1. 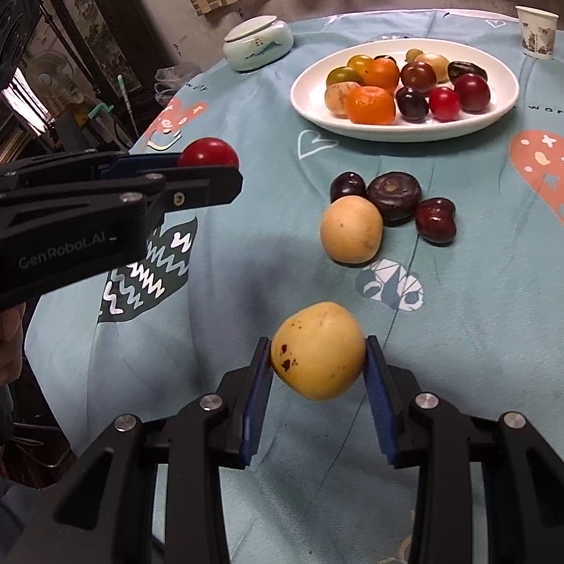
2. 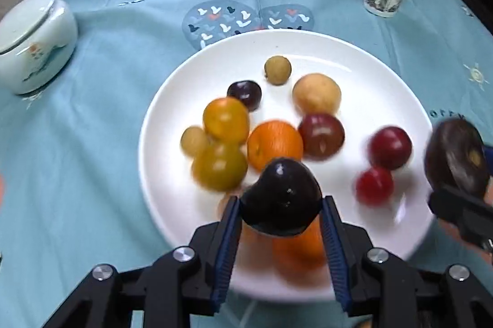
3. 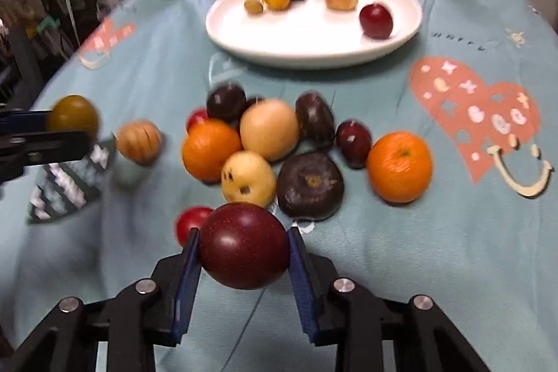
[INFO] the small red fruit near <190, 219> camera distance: 17 centimeters
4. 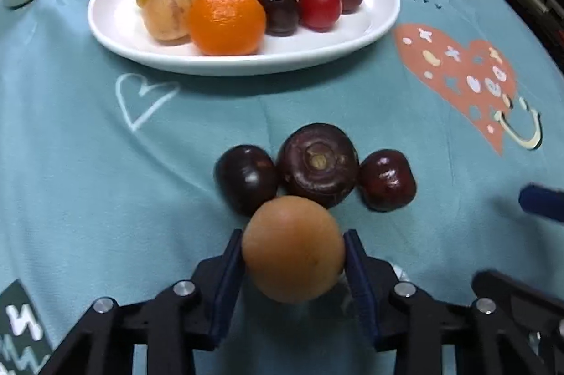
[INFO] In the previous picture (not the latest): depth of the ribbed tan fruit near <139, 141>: 22 centimeters
